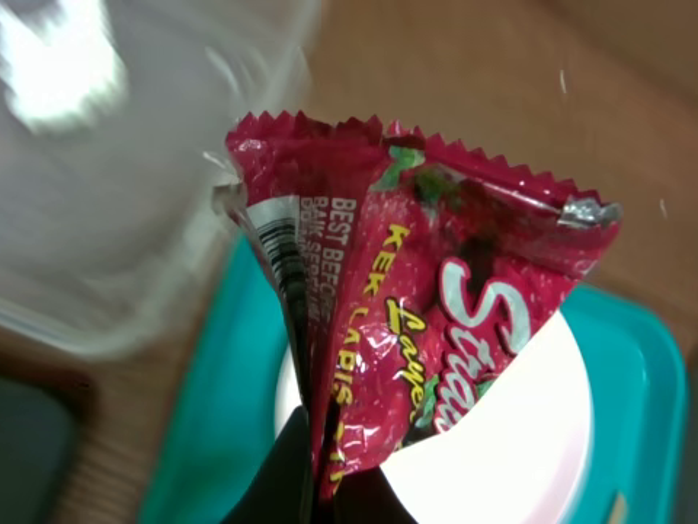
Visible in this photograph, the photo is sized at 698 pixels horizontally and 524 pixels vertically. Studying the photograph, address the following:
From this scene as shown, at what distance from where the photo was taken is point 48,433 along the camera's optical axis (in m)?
0.224

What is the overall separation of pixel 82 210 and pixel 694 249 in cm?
41.0

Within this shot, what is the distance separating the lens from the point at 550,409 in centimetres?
29.1

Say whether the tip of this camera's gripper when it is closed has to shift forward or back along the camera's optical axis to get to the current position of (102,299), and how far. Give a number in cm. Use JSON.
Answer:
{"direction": "forward", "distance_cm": 14.2}

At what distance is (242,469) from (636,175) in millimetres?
331

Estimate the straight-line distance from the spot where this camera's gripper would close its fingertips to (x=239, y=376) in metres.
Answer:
0.169

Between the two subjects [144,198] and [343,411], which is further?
[144,198]

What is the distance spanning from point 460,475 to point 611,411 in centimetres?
11.7

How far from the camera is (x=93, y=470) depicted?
0.757ft

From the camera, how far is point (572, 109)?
34.1 centimetres

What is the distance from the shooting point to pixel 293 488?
6.2 cm

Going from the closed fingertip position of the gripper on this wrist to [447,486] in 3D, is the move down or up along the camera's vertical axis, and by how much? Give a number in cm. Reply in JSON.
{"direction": "down", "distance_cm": 9.4}

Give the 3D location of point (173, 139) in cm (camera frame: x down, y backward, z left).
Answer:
(-6.8, -25.7, 9.8)

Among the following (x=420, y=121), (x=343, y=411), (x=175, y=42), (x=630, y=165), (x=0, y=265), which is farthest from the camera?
(x=630, y=165)

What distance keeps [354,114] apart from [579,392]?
219 mm

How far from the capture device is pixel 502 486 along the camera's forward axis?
0.281 metres

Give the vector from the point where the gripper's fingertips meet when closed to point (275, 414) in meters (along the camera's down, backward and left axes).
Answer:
(0.049, -0.160, 0.034)

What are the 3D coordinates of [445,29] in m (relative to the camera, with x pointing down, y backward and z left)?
(-0.156, -0.320, -0.065)

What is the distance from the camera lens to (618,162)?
1.138ft

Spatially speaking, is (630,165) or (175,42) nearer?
(175,42)

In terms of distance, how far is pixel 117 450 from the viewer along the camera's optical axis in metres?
0.235

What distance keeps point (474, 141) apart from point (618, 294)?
0.145 metres

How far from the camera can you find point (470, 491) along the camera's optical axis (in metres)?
0.276

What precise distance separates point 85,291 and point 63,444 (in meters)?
0.077

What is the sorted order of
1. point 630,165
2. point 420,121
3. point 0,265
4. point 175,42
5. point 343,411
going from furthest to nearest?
point 630,165 > point 420,121 > point 175,42 > point 0,265 > point 343,411

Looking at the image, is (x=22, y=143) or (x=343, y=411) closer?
(x=343, y=411)

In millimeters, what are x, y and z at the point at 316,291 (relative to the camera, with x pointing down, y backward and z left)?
(5, -76, 5)
